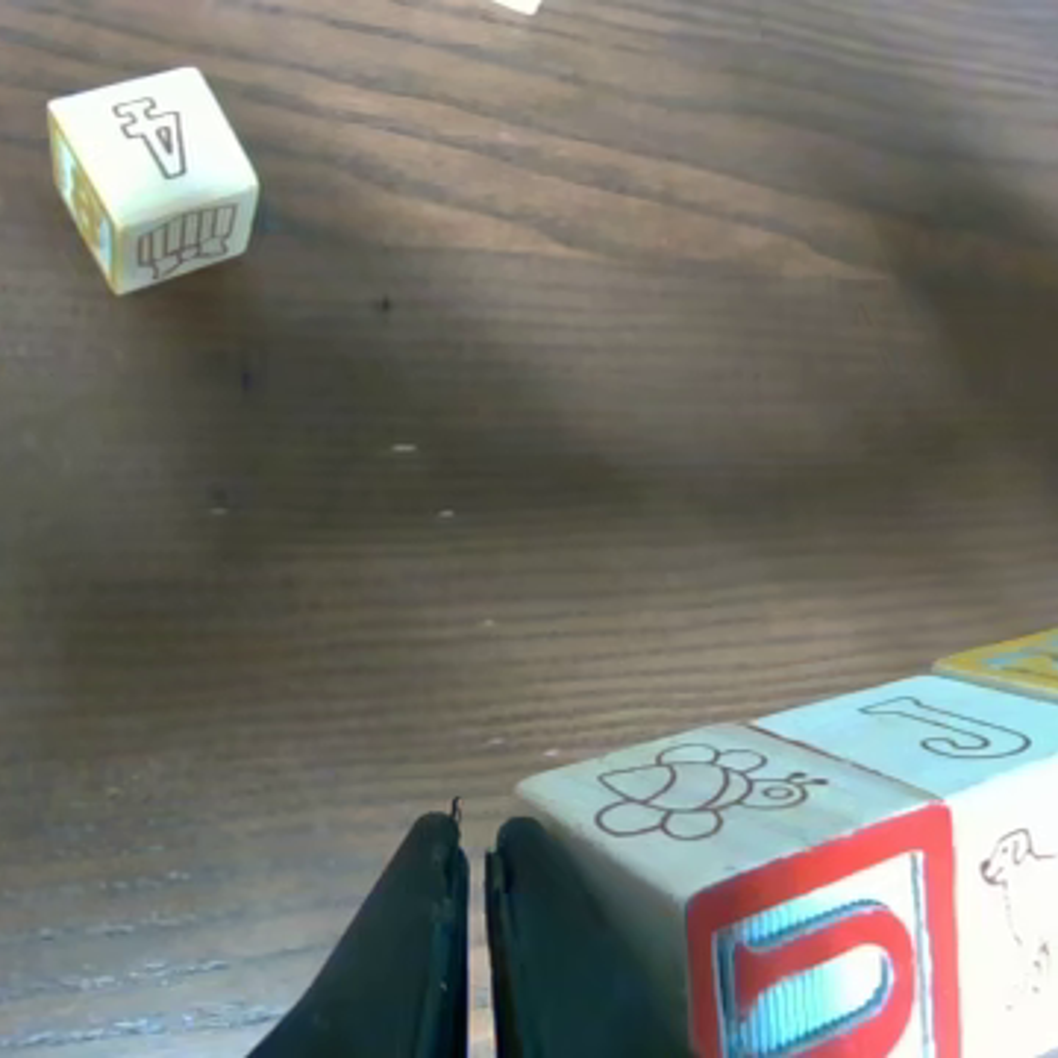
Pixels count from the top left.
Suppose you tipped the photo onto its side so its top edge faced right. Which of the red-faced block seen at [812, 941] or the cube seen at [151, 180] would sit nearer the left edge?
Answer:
The red-faced block.
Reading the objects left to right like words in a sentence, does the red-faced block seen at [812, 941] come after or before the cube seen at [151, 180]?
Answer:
After.
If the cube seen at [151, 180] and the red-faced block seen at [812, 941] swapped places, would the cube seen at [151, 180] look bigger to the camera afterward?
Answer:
Yes.
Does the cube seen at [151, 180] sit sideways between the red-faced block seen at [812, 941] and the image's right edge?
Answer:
No.
